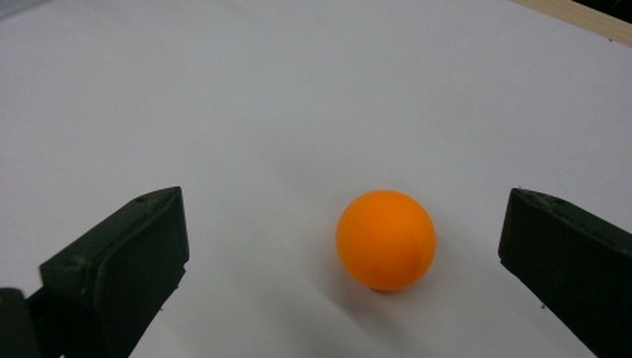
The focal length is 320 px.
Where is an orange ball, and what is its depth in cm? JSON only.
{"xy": [385, 233], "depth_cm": 11.5}
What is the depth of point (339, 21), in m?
0.244
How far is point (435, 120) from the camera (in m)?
0.193
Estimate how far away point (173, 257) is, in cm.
7.6
